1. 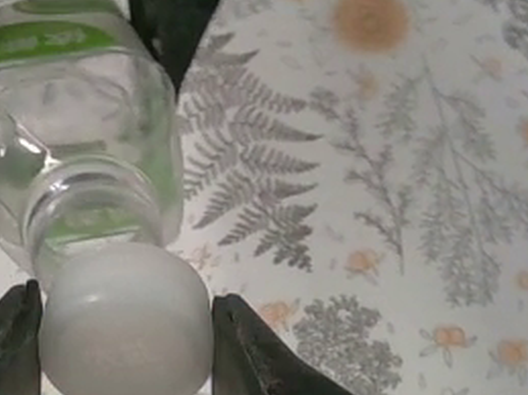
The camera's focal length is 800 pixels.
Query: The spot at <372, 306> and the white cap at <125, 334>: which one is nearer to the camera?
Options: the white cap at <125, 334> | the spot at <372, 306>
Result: the white cap at <125, 334>
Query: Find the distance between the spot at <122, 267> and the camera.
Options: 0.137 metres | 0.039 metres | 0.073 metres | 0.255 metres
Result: 0.137 metres
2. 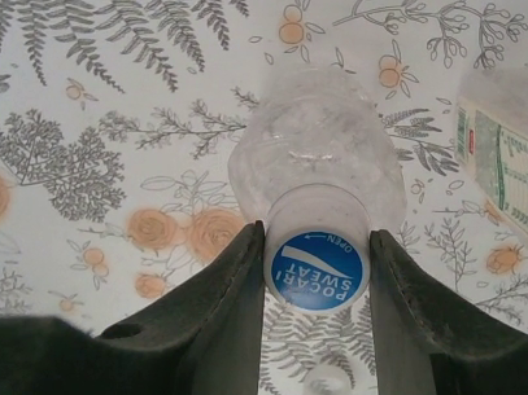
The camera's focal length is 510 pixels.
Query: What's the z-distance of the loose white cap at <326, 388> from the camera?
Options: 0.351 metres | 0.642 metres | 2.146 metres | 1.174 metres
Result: 0.351 metres
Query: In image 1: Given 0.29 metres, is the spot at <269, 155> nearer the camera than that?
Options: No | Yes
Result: No
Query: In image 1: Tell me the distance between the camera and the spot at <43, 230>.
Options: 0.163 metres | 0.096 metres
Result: 0.163 metres
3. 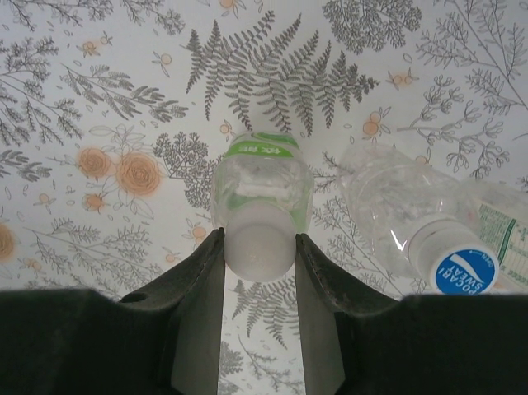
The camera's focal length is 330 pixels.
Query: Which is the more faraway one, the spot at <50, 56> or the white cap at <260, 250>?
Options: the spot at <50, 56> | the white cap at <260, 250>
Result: the spot at <50, 56>
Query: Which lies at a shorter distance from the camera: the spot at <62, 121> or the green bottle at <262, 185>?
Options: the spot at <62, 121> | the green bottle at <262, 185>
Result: the green bottle at <262, 185>
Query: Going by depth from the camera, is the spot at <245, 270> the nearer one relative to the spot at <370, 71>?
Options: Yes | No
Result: Yes
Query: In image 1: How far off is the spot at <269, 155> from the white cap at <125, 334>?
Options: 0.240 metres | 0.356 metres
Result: 0.356 metres
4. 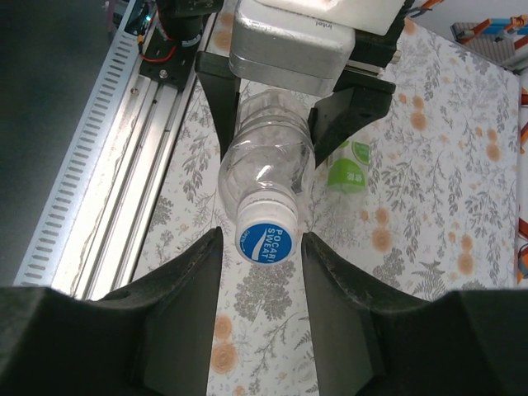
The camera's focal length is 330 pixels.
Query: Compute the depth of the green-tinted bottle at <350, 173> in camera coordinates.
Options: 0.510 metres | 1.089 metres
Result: 0.510 metres
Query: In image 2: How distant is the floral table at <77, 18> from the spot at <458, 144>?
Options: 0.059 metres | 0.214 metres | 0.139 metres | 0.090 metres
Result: 0.214 metres
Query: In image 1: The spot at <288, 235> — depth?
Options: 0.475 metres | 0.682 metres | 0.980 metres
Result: 0.475 metres
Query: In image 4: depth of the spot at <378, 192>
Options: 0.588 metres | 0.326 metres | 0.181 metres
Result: 0.588 metres
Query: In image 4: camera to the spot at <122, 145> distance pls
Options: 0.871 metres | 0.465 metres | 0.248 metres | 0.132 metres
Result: 0.465 metres
